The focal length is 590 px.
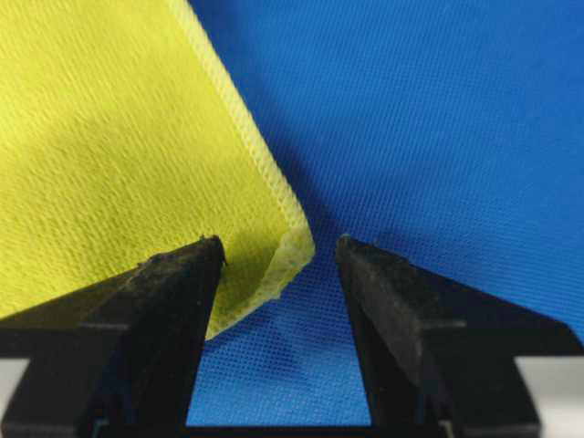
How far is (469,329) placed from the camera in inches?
3.35

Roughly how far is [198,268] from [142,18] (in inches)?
3.72

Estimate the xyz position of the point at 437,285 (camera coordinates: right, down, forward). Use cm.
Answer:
(2.7, 1.1, 10.8)

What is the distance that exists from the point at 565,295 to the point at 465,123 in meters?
0.066

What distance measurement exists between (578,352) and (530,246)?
0.412 feet

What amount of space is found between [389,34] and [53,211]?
126mm

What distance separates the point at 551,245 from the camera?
7.75 inches

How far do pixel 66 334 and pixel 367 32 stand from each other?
0.160 m

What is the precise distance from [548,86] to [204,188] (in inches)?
4.92

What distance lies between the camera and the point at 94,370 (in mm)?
78

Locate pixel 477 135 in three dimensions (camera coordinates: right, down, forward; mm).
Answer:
(65, -31, 202)

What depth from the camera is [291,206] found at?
0.169 m

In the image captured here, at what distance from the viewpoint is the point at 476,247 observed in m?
0.197

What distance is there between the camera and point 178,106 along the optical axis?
17.9cm

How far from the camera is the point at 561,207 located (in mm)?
199

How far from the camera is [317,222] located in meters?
0.191

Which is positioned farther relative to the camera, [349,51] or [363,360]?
[349,51]

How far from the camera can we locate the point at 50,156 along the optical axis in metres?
0.173

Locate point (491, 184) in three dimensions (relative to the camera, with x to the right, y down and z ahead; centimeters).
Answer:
(6.8, -1.4, 20.0)

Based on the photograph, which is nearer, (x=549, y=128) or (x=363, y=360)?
(x=363, y=360)

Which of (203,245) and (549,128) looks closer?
(203,245)
